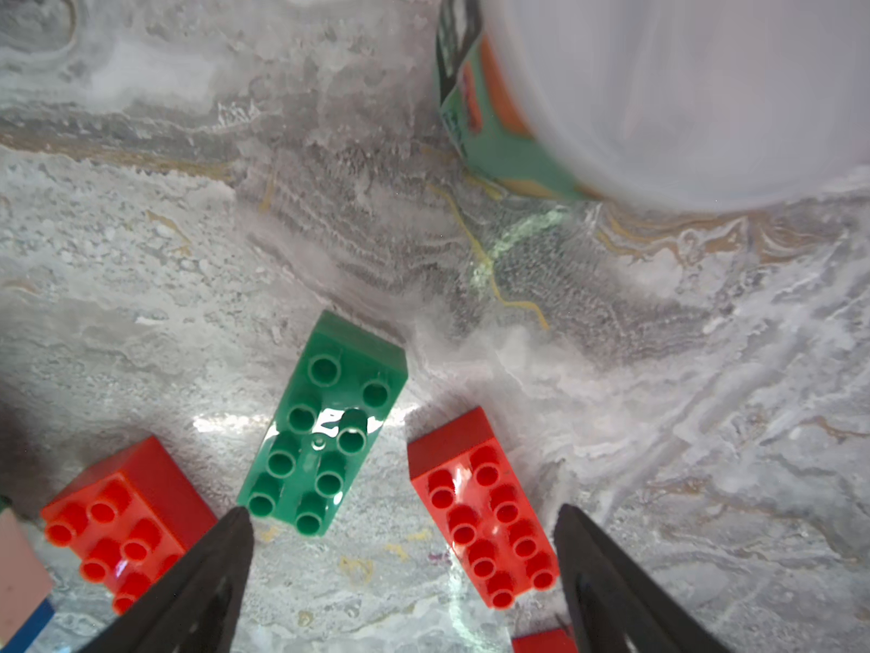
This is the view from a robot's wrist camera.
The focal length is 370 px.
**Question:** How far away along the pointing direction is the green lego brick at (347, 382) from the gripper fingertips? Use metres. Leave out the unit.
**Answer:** 0.026

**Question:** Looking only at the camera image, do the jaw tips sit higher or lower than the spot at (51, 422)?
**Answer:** lower

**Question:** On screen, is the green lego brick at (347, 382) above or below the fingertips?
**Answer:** above

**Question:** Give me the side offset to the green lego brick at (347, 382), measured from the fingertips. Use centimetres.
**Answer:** 1.6 to the left

